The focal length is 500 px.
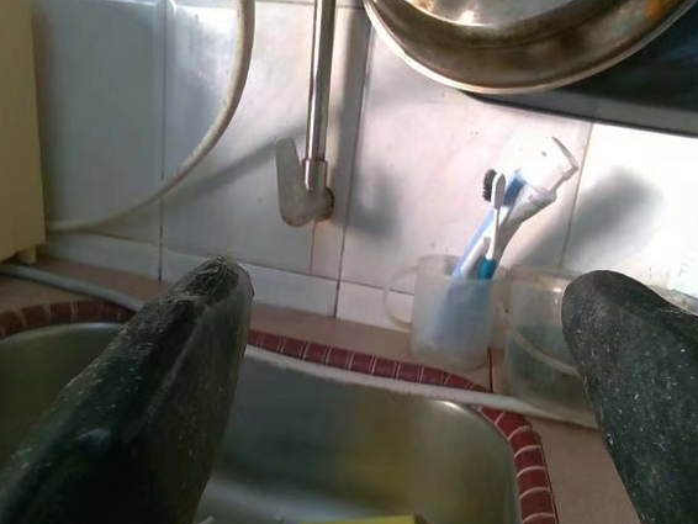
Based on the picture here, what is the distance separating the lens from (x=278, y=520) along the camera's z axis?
41.6 cm

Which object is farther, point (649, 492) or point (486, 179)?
point (486, 179)

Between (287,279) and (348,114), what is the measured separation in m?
0.164

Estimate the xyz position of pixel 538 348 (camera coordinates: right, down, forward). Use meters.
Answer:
(0.127, 0.058, 0.329)

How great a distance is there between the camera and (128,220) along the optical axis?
50.9 cm

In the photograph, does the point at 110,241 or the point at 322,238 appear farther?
the point at 110,241

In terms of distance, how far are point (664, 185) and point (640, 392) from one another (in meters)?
0.380

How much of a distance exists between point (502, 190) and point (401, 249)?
0.454 ft

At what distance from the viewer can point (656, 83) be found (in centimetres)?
33.3

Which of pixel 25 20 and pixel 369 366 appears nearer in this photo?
pixel 369 366

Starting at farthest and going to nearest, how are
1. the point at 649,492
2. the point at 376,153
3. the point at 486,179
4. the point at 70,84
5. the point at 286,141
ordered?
1. the point at 70,84
2. the point at 376,153
3. the point at 286,141
4. the point at 486,179
5. the point at 649,492

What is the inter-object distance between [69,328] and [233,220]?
167 millimetres

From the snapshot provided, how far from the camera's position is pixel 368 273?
0.462 metres

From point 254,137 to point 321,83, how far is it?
9.1cm

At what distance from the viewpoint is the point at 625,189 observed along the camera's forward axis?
394 millimetres

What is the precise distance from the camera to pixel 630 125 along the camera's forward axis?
37.9 cm

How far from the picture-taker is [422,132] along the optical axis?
0.422 meters

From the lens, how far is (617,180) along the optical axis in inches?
15.50

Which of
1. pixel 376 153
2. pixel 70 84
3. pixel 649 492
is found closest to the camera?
pixel 649 492

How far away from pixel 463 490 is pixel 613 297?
0.318 m

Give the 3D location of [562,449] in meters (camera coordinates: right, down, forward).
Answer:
(0.135, 0.118, 0.310)

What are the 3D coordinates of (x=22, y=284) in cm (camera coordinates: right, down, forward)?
(-29.7, 2.0, 46.2)

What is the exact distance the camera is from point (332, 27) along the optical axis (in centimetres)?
39.7
